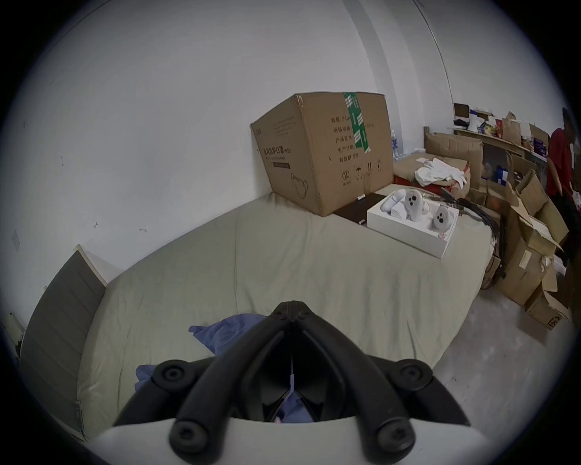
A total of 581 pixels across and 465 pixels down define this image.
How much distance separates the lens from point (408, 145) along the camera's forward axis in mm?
1460

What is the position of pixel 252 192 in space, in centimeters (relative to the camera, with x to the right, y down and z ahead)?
(-25.9, -27.4, 112.7)

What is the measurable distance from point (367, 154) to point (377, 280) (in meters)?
0.577

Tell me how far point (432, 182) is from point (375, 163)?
0.324m

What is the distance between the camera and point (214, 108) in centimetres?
79.5

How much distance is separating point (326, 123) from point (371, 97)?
32.3cm

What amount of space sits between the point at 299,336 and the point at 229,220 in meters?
0.939

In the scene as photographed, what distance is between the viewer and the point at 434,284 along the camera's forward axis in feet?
0.998

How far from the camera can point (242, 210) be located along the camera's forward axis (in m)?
1.012

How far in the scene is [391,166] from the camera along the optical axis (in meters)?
0.786

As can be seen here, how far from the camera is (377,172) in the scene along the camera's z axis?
0.750 m

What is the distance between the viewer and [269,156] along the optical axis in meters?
0.935

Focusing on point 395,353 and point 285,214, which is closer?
point 395,353

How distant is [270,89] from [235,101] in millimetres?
253

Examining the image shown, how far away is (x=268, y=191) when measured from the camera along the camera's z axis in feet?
3.867

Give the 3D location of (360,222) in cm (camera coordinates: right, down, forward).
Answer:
(25.6, -3.7, 59.6)

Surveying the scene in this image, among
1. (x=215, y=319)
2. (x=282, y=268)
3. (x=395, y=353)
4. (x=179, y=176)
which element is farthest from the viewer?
(x=179, y=176)

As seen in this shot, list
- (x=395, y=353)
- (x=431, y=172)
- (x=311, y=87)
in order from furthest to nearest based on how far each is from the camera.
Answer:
(x=311, y=87)
(x=431, y=172)
(x=395, y=353)

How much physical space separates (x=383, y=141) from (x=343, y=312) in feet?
2.618

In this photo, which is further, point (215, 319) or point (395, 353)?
point (215, 319)

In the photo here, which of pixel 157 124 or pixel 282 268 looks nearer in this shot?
pixel 282 268

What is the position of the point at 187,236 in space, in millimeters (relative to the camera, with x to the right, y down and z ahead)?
(-622, 25, 921)

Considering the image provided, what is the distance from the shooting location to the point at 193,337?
35.1 centimetres
